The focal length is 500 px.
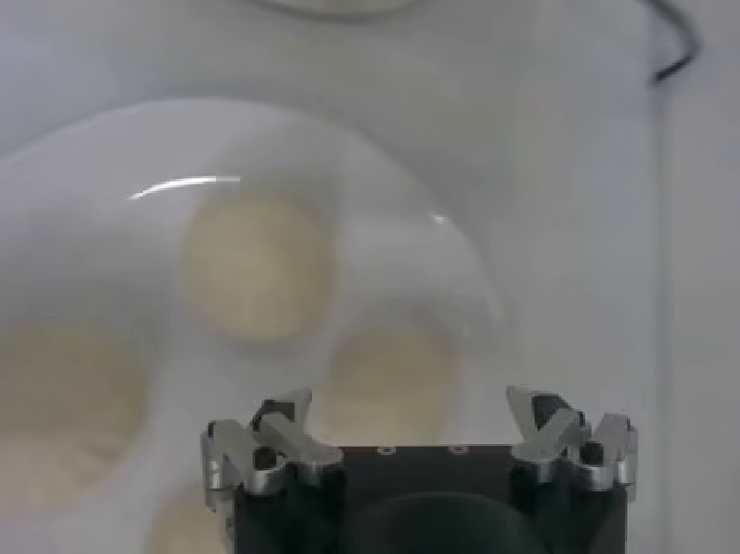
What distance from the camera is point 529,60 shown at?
0.352m

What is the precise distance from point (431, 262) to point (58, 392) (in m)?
0.206

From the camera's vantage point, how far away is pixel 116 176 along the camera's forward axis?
24.7 cm

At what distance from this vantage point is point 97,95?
25.6 centimetres

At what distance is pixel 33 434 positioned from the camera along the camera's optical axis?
23.2cm

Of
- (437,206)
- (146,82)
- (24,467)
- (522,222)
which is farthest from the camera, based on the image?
(522,222)

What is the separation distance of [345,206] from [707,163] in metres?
0.323

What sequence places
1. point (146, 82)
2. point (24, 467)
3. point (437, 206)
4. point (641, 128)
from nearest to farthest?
point (24, 467) < point (146, 82) < point (437, 206) < point (641, 128)

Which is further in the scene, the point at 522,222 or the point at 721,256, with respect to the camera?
the point at 721,256

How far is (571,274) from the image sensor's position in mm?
352

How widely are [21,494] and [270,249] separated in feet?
0.526

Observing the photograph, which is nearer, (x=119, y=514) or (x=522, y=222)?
(x=119, y=514)

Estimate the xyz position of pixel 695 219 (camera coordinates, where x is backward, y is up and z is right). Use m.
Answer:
(-0.398, 0.048, 0.267)

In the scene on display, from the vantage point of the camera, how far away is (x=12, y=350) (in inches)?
9.11

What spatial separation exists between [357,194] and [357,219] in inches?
0.55

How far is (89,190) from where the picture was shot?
0.797 feet

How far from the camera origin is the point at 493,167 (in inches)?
13.19

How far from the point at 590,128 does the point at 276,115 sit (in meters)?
0.236

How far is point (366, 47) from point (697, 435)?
15.03 inches

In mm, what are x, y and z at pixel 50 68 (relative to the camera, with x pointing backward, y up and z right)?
(-250, 102, -156)

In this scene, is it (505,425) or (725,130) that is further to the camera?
(725,130)

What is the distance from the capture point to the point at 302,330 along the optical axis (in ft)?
0.916

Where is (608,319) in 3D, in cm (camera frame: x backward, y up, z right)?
(-36.2, -3.2, 17.6)
